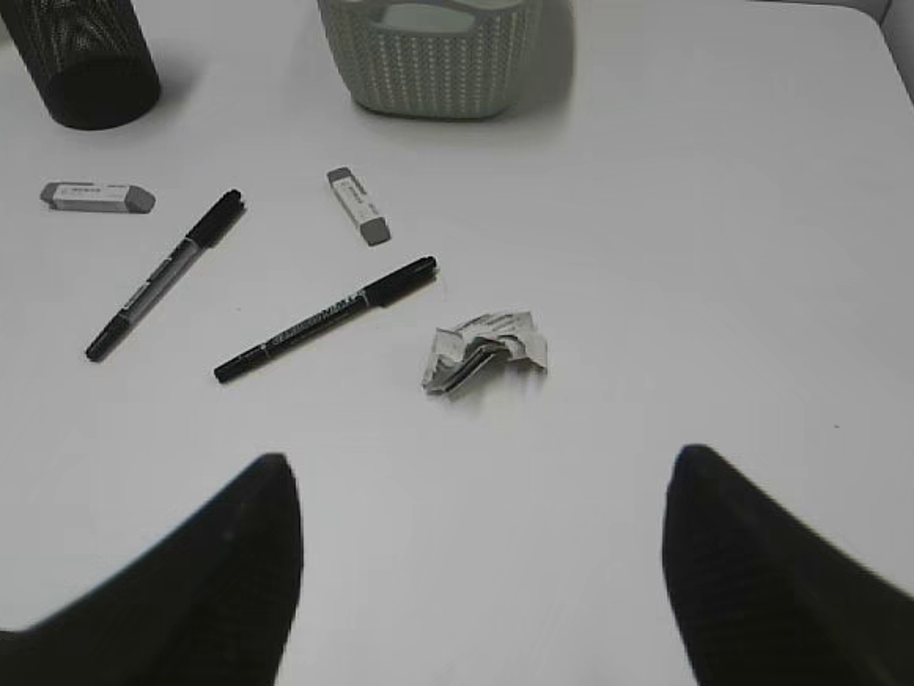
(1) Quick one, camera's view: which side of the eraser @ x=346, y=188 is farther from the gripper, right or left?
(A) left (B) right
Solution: (A)
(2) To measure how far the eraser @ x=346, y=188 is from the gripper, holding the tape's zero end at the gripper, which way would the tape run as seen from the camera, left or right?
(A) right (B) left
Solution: (B)
